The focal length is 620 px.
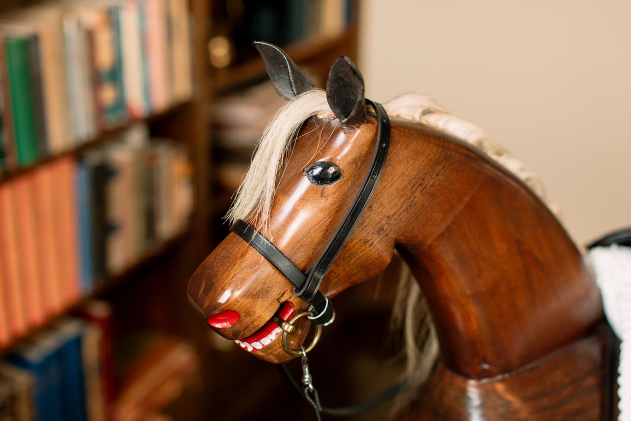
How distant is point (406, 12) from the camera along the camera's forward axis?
6.93 feet

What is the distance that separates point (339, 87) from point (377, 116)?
0.07 meters

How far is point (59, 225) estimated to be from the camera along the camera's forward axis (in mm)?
1293

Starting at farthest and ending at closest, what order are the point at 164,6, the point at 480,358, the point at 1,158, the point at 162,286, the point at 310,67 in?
the point at 310,67, the point at 162,286, the point at 164,6, the point at 1,158, the point at 480,358

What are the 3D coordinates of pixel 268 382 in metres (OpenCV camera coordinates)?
(-0.15, 0.56, 2.05)

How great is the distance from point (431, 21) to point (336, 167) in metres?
1.56

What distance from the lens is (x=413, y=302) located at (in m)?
0.93

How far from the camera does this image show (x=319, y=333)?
72 centimetres

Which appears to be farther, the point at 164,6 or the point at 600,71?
the point at 600,71

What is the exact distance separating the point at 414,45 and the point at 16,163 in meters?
1.39

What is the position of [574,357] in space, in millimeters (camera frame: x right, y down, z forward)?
(356, 201, 848)

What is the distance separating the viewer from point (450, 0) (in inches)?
79.0

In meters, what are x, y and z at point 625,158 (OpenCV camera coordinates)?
(0.94, -0.16, 1.87)

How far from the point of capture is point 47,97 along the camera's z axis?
1.19 metres

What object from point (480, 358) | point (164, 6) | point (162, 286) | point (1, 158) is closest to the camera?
point (480, 358)

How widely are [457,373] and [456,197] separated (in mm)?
256

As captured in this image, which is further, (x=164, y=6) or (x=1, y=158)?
(x=164, y=6)

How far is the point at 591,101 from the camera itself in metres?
1.88

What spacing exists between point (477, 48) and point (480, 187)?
1.39 metres

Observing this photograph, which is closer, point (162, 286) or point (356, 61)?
point (162, 286)

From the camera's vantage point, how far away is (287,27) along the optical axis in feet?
6.50

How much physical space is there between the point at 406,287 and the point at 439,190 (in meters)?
0.26

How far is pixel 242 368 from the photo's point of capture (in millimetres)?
1983
